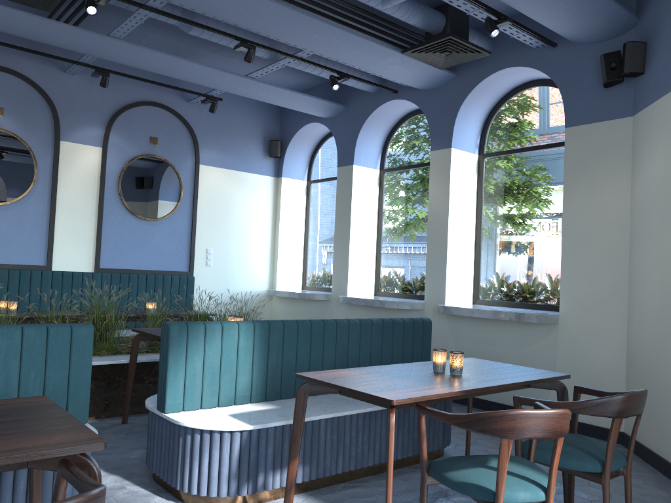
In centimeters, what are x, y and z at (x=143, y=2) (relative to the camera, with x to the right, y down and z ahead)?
(-174, -225, 526)

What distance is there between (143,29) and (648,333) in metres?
5.86

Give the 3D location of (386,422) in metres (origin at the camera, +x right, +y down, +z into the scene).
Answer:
(0.33, 1.10, 3.73)

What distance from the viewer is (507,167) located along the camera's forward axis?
627 cm

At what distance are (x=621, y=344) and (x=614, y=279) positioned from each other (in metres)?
0.53

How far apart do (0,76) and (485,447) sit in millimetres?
6272

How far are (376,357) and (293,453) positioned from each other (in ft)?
4.68

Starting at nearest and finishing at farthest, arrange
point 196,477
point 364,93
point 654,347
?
1. point 196,477
2. point 654,347
3. point 364,93

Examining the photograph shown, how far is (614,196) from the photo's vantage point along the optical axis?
486 centimetres

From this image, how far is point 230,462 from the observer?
119 inches

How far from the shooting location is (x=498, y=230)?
6302mm

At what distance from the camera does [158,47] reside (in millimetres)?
7022

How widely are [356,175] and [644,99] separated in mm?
3640

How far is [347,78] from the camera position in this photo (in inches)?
248

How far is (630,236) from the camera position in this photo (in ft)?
15.6

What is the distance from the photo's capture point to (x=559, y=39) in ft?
17.5

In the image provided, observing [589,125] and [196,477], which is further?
[589,125]

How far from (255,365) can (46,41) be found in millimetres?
4129

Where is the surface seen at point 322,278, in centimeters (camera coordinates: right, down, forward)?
(-20, 39, 861)

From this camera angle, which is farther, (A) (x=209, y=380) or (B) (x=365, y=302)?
(B) (x=365, y=302)

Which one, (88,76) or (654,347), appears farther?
(88,76)

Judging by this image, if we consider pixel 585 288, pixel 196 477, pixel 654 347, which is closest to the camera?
pixel 196 477

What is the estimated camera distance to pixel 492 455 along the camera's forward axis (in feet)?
8.60
